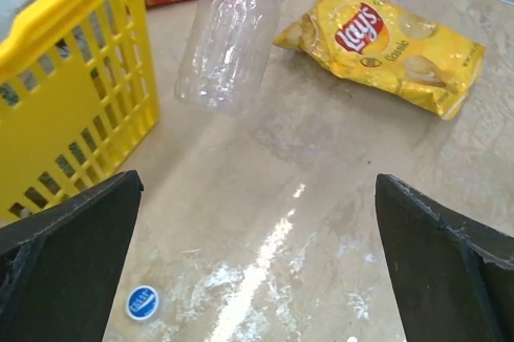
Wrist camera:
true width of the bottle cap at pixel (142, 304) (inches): 1.1
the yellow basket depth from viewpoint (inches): 11.6
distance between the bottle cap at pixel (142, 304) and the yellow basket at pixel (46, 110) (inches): 7.5
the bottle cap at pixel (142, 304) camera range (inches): 14.2
